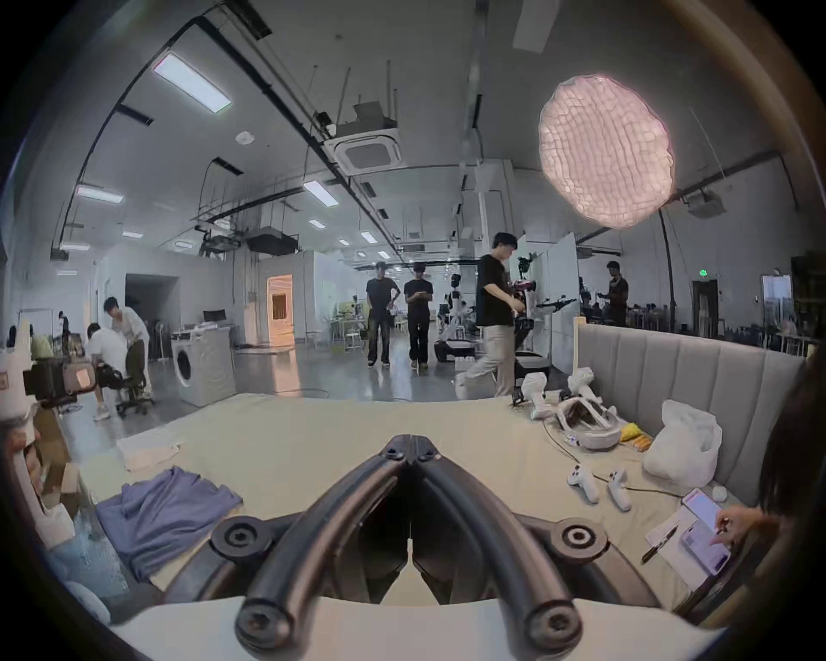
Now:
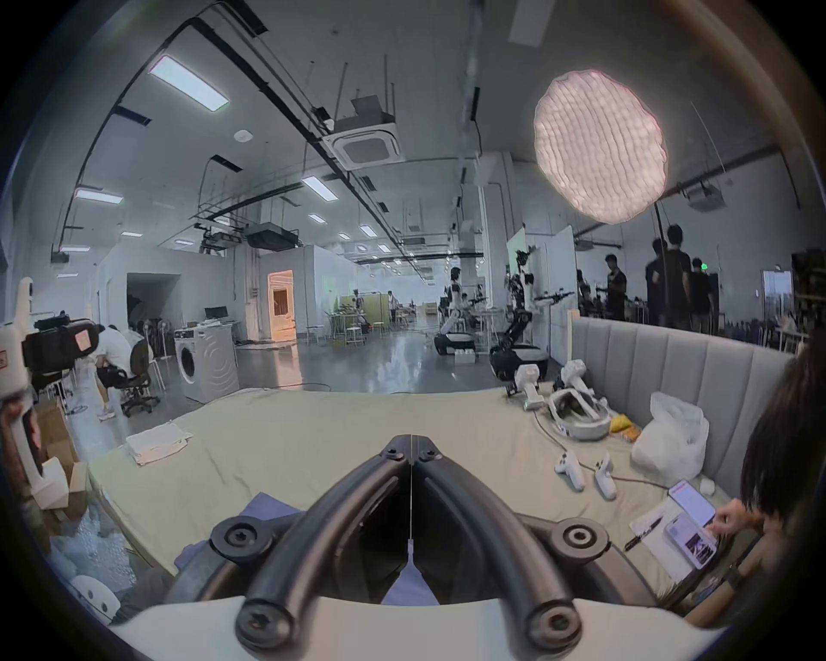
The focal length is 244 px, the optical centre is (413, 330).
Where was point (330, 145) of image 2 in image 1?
[331, 150]
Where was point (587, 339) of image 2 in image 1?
[595, 346]
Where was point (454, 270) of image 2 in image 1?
[455, 277]
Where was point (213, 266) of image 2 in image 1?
[212, 269]
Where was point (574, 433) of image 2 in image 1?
[585, 443]
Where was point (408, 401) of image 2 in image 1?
[408, 408]
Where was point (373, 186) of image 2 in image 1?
[374, 192]
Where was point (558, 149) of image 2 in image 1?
[563, 153]
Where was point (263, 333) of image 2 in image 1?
[262, 337]
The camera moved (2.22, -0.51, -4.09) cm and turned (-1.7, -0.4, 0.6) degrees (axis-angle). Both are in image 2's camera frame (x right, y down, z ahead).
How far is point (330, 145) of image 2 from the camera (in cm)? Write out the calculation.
Same point in image 1: (331, 150)
Lens distortion: too large to triangulate
Depth ~ 266.2 cm
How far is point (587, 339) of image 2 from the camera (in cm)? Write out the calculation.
Same point in image 1: (595, 346)
Lens distortion: too large to triangulate
Depth ~ 95.4 cm
